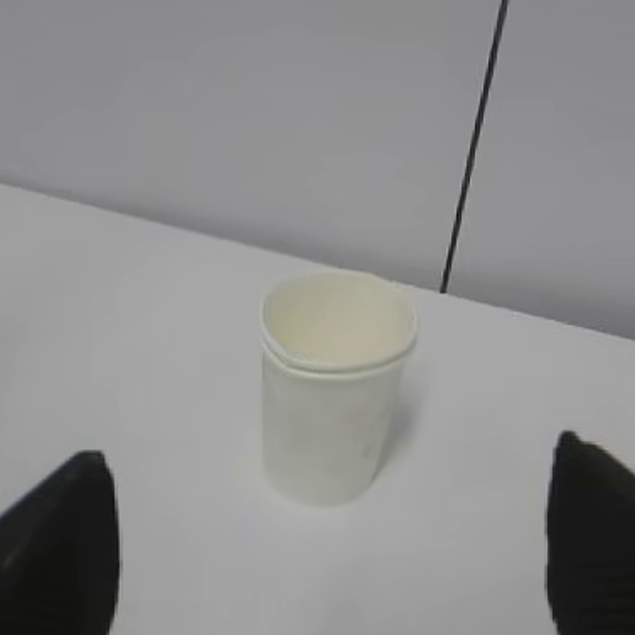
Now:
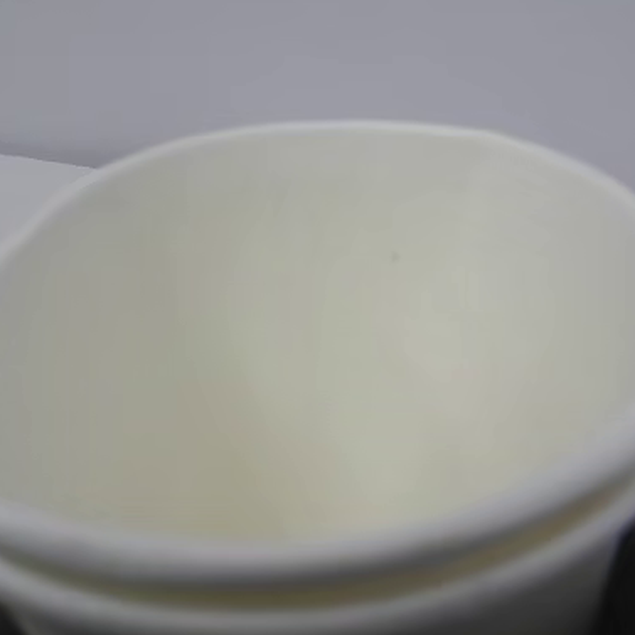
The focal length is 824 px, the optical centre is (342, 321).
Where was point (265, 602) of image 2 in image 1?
[314, 372]
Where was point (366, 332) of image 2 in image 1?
[313, 325]
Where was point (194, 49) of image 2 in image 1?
[191, 161]
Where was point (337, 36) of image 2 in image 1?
[273, 168]
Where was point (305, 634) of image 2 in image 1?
[320, 379]
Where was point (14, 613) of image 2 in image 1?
on the gripper
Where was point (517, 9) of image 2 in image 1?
[363, 172]
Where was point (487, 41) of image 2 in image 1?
[348, 183]
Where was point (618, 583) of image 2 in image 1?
on the gripper
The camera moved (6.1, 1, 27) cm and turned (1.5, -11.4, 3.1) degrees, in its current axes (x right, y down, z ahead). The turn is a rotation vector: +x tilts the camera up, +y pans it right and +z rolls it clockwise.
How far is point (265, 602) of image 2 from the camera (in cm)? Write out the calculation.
Match in image 1: (314, 372)
Lens distortion: small
Corrected for the turn = (314, 372) rotated by (-1.5, 11.4, -3.1) degrees = (483, 392)
Disparity in x = 483 - 265 = 218 px
Pixels from centre = 483 - 342 = 141 px
Depth = (focal length * move right - pixels from centre * move ahead) / disparity = (824 * 6.1 - 141 * 27) / 218 = (5026.4 - 3807) / 218 = 1219.4 / 218 = 5.6 cm
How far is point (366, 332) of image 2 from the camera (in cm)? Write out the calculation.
Match in image 1: (313, 325)
Lens distortion: small
Corrected for the turn = (313, 325) rotated by (-1.5, 11.4, -3.1) degrees = (479, 344)
Disparity in x = 479 - 366 = 113 px
Pixels from centre = 479 - 342 = 137 px
Depth = (focal length * move right - pixels from centre * move ahead) / disparity = (824 * 6.1 - 137 * 27) / 113 = (5026.4 - 3699) / 113 = 1327.4 / 113 = 11.7 cm
